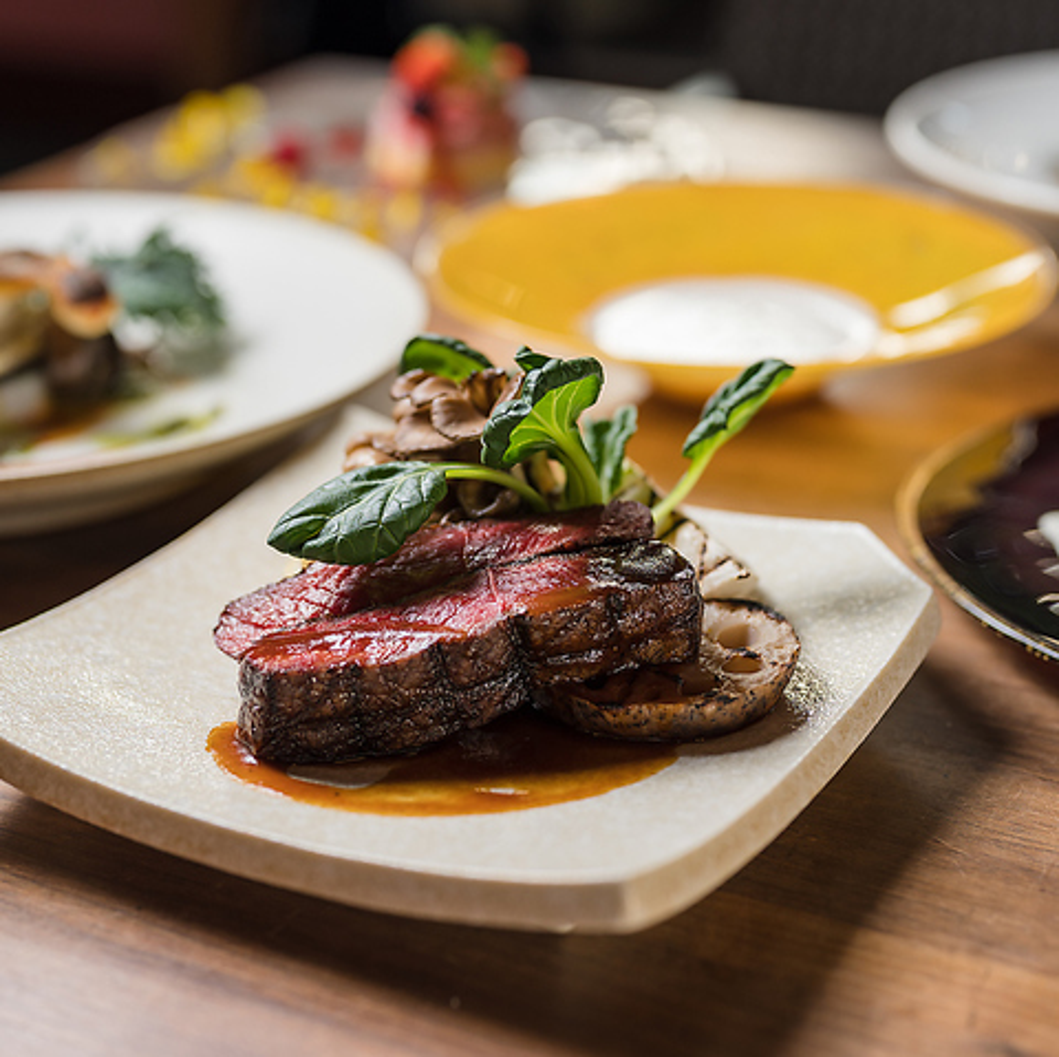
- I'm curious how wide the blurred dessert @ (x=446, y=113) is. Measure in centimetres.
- 6.2 cm
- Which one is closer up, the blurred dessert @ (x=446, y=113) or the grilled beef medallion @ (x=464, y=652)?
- The grilled beef medallion
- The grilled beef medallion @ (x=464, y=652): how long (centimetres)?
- 9.2 cm
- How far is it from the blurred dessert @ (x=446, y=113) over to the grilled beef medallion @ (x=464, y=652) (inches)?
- 20.0 in
